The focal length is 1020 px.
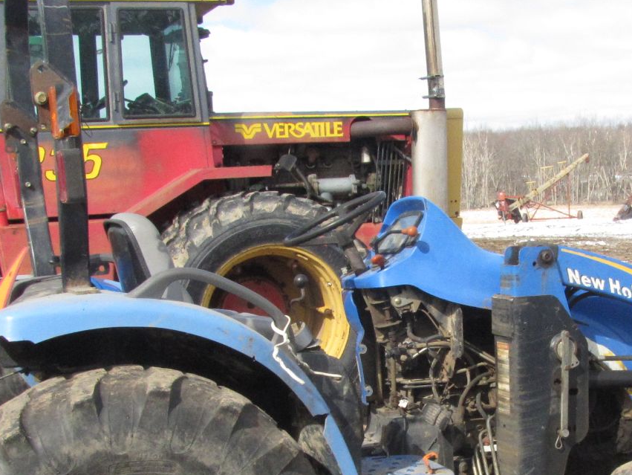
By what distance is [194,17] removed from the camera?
25.2ft

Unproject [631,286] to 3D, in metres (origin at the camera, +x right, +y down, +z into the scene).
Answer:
(1.20, 0.18, 3.80)

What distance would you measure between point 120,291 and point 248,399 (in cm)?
80

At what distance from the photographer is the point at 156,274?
336cm

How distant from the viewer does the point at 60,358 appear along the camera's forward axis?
318 cm

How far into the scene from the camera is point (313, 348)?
139 inches

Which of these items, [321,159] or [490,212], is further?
[490,212]

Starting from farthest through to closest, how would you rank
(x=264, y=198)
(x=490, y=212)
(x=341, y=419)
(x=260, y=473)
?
(x=490, y=212)
(x=264, y=198)
(x=341, y=419)
(x=260, y=473)

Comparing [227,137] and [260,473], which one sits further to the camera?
[227,137]

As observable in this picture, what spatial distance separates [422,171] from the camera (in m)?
8.42

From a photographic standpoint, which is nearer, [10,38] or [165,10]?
[10,38]

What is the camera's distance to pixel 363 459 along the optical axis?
3.57m

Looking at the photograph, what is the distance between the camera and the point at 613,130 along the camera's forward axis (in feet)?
253

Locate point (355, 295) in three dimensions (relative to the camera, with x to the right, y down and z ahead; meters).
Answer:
(0.15, 0.23, 3.98)

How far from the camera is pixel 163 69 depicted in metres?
7.72

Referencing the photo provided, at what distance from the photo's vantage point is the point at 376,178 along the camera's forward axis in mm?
8602

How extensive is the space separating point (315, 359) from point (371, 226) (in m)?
4.85

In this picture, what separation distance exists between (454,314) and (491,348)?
21cm

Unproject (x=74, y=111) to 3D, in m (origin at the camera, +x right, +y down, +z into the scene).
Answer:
(-0.66, -0.34, 2.97)

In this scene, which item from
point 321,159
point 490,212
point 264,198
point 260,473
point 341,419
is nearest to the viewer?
point 260,473

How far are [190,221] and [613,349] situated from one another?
3881 millimetres

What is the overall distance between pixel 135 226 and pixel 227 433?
109cm

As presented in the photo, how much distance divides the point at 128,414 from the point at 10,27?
57.0 inches
